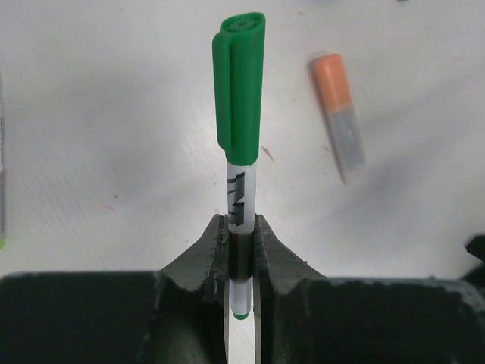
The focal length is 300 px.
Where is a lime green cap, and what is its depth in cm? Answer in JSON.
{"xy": [238, 45], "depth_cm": 7.4}
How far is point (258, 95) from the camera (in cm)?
8.3
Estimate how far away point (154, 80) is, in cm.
21.9
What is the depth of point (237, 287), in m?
0.12
